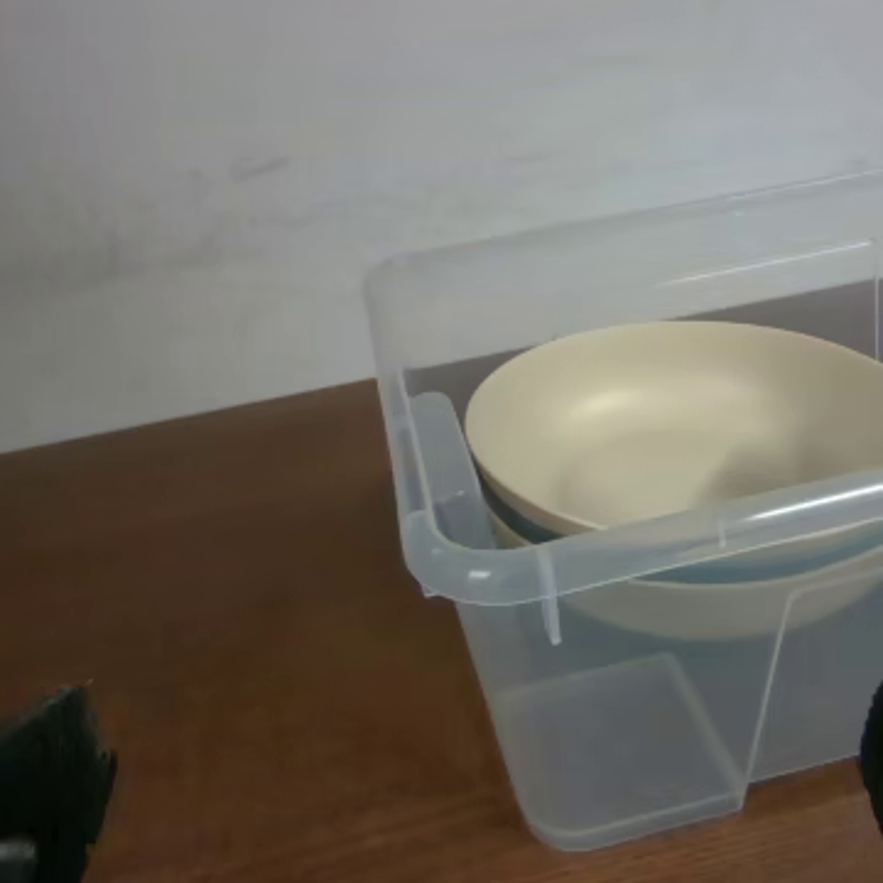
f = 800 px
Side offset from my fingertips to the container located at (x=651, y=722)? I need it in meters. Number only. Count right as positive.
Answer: +0.046
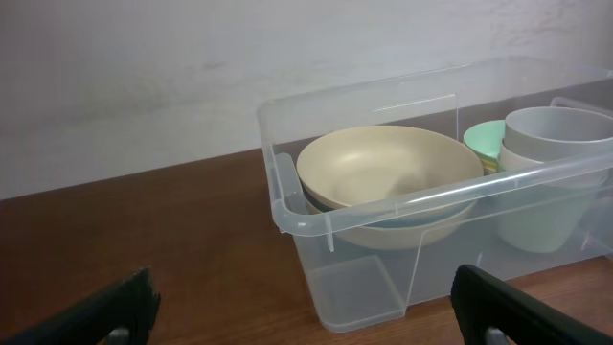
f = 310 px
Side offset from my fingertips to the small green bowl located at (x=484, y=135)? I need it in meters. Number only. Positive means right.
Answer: +0.221
